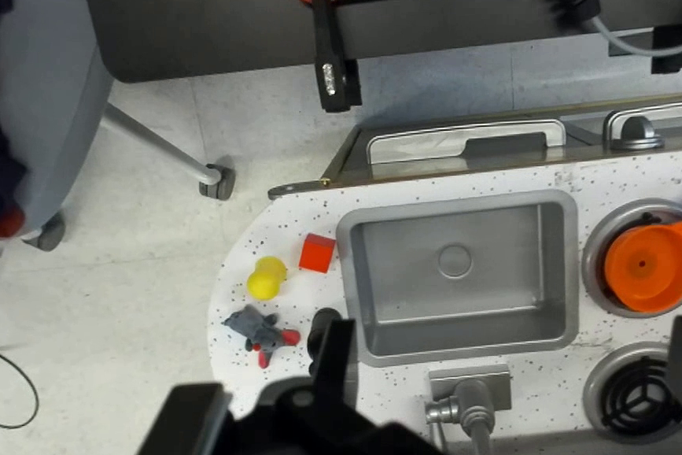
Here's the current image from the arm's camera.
Q: A card covers exactly one half of the image, left or right. Which half must it be if the part of the round orange pot at (650, 268) is showing?
(A) right
(B) left
A: B
Q: Trimming one side off the image so that the grey sink at (458, 208) stays in, which side goes, the left or right?
(A) left
(B) right
A: A
Q: After exchanging the two side halves of this picture, would the right half contain the part of the round orange pot at (650, 268)?
(A) yes
(B) no
A: B
Q: Cutting the print down the middle and keeping only the left piece, would you still have most of the burner?
(A) yes
(B) no
A: B
Q: If you packed items into a bag while scanning the picture left to right, would the burner go in after the yellow toy?
(A) no
(B) yes
A: B
Q: Which side of the image centre is crowded by the grey sink at (458, 208), right or left?
(A) left
(B) right
A: B
